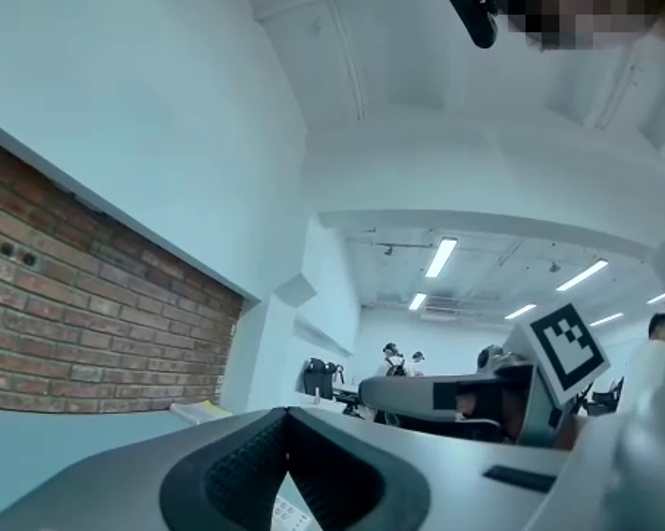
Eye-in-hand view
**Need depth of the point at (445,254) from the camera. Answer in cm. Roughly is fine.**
324 centimeters

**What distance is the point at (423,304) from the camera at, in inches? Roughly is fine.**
224 inches

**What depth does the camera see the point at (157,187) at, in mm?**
585 millimeters

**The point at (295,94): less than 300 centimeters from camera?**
Yes

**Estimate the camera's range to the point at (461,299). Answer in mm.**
5589 millimeters

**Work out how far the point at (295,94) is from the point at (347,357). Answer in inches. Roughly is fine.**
200 inches

